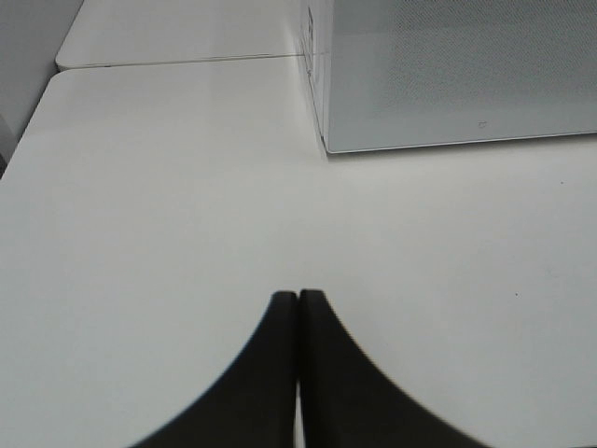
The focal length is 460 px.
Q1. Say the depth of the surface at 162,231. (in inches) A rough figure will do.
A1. Approximately 18 inches

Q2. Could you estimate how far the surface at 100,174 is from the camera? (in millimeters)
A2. Approximately 523 millimeters

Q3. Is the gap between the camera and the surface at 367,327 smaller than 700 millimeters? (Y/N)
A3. Y

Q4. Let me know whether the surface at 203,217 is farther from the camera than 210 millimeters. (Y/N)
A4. Y

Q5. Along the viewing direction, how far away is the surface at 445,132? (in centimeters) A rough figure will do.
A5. Approximately 50 centimeters

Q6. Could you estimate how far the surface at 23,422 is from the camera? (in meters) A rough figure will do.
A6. Approximately 0.34 meters

